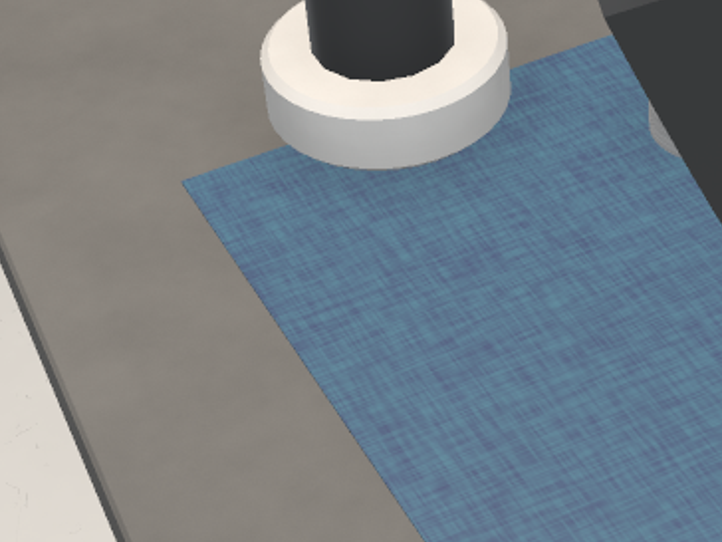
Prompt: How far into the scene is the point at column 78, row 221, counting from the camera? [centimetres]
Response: 108.9 centimetres

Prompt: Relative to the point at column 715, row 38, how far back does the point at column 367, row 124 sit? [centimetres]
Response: 43.0 centimetres

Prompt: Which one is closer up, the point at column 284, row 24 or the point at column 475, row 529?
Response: The point at column 475, row 529

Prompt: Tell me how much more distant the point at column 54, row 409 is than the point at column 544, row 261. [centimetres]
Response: 93.8 centimetres

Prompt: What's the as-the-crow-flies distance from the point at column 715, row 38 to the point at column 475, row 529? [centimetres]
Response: 32.1 centimetres

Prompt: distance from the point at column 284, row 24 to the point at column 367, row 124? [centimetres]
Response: 8.3 centimetres

